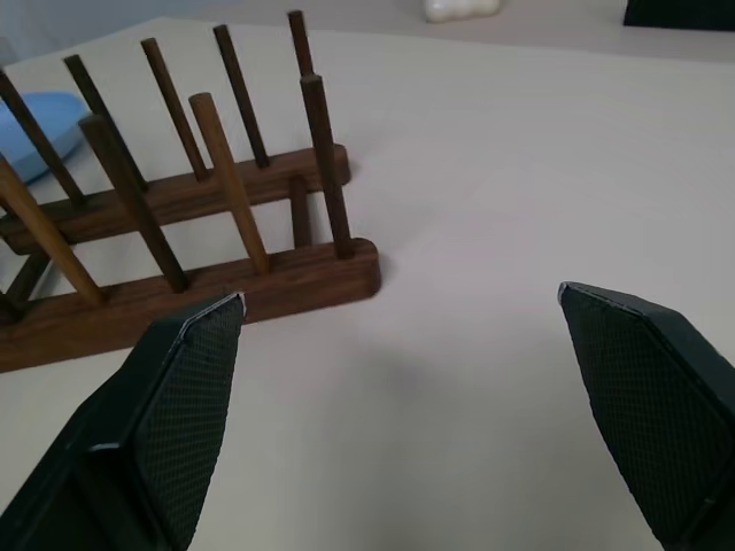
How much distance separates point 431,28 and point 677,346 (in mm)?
513

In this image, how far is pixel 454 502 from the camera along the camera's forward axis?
0.444ft

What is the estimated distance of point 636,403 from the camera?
0.074 meters

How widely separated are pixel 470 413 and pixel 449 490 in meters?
0.026

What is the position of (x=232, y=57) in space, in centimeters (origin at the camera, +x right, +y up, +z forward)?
(-7.1, 11.9, 24.5)

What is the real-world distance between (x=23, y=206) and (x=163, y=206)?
0.113m

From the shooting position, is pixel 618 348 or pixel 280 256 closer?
pixel 618 348

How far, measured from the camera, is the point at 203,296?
0.198 m

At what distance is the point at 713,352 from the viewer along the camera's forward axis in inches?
2.60

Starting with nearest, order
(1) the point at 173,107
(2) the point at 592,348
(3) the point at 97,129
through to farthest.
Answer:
(2) the point at 592,348 → (3) the point at 97,129 → (1) the point at 173,107

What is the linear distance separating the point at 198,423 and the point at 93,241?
0.269 metres

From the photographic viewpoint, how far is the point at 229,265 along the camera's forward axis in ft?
0.690

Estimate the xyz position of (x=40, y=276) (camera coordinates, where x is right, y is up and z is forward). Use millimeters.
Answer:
(-184, 0, 256)

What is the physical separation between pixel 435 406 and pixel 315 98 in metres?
0.117

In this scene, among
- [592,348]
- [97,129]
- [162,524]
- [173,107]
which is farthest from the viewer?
[173,107]

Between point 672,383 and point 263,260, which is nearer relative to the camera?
point 672,383

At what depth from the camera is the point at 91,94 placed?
0.254 meters

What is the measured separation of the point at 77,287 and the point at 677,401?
0.701 ft

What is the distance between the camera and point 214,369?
8.3 cm

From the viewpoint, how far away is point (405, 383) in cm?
16.7

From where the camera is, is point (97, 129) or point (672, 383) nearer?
point (672, 383)

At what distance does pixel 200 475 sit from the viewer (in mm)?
75

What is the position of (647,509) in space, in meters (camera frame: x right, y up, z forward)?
(0.046, -0.038, 0.072)
